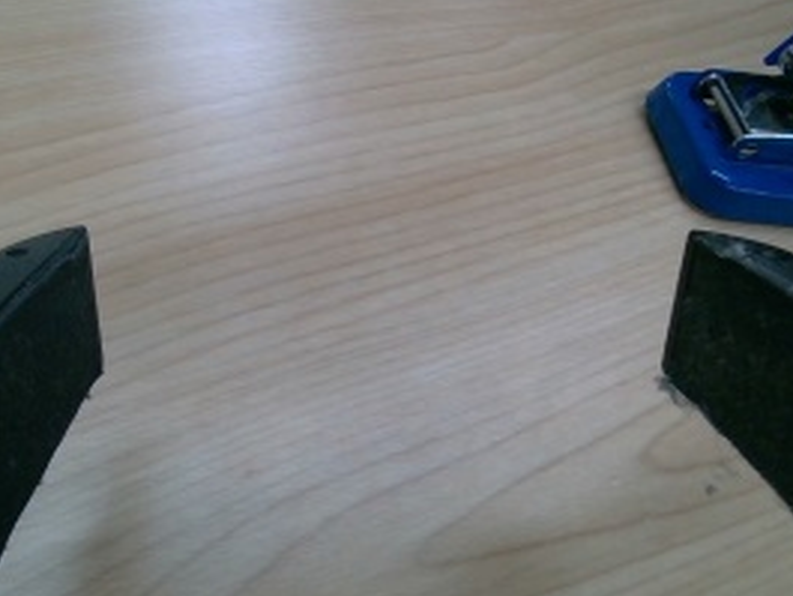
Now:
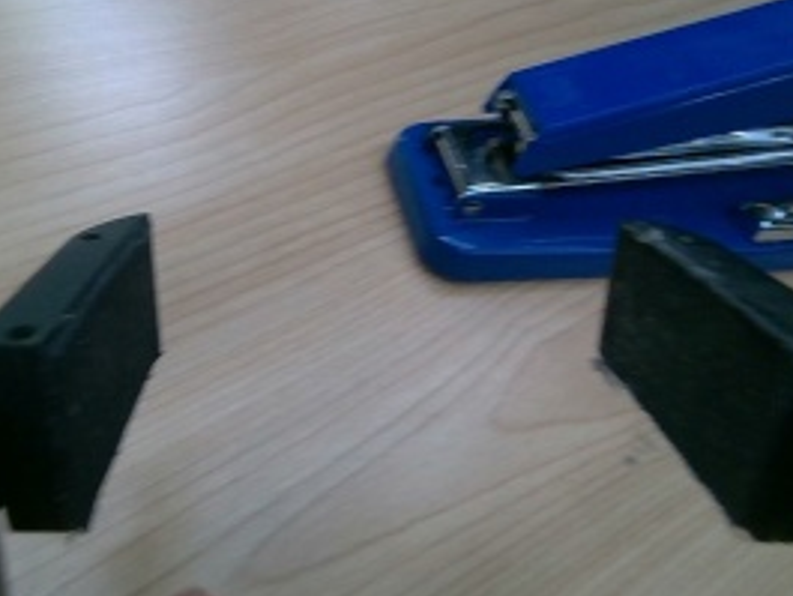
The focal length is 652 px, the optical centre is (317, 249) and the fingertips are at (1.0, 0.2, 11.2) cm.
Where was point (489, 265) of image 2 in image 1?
[765, 206]
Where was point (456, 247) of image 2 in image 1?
[730, 184]
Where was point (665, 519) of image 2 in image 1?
out of view
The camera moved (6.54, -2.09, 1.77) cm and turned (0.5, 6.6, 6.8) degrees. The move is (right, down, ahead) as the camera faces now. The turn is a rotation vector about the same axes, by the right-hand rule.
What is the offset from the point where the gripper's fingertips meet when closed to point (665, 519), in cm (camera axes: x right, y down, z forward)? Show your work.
Match in image 1: out of view, so can't triangulate
Depth by eye ≈ 12.7 cm
Right of the camera = (x − centre x) × depth ÷ focal length = (665 − 317) × 12.7 ÷ 652 = 6.8 cm
Down from the camera = (y − centre y) × depth ÷ focal length = (519 − 249) × 12.7 ÷ 652 = 5.3 cm
Offset = (right, down, depth) − fingertips = (6.8, 5.3, 12.7) − (1.0, 0.2, 11.2) = (5.8, 5.1, 1.5) cm
Would the fingertips close on that exact spot? no
